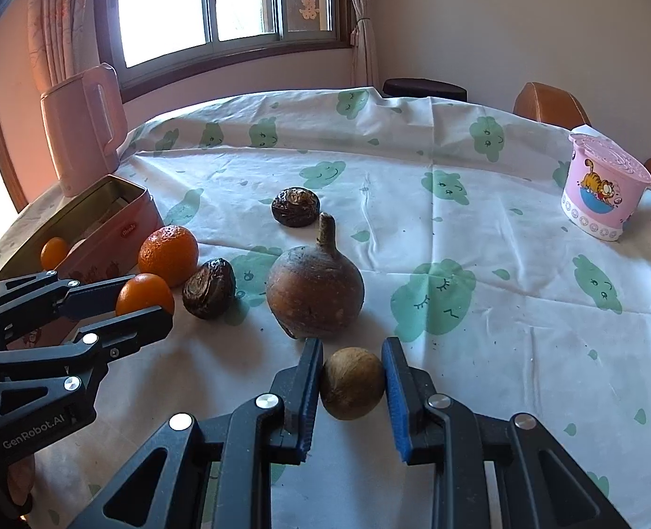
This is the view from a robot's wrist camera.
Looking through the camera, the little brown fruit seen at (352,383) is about 97mm away.
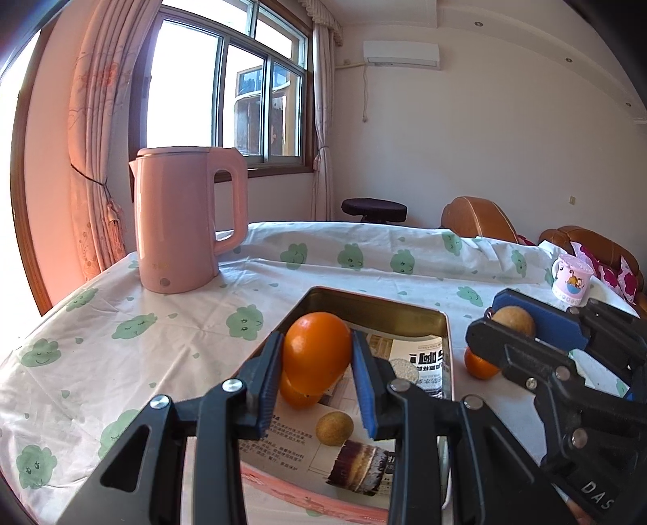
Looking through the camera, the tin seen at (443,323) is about 220mm away.
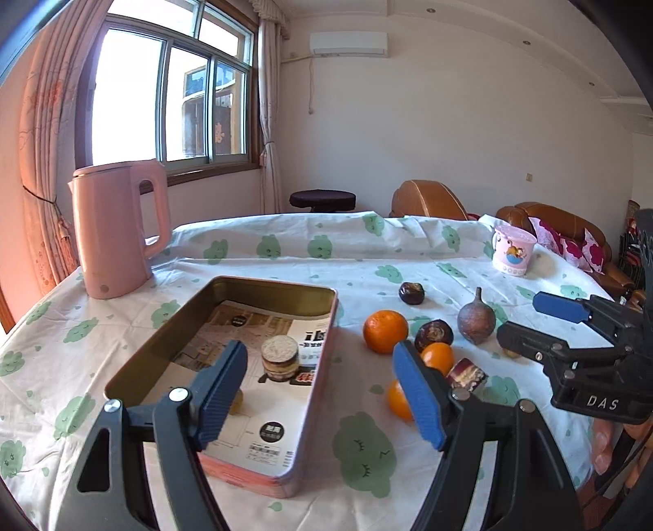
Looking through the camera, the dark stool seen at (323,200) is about 2013mm away.
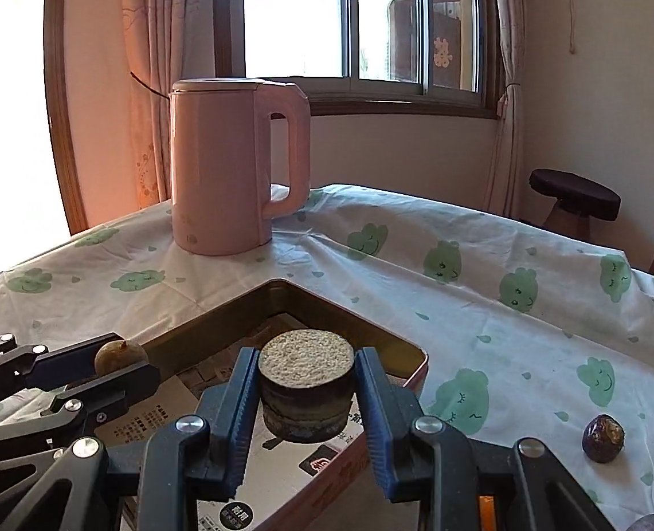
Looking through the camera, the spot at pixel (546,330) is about 298mm away.
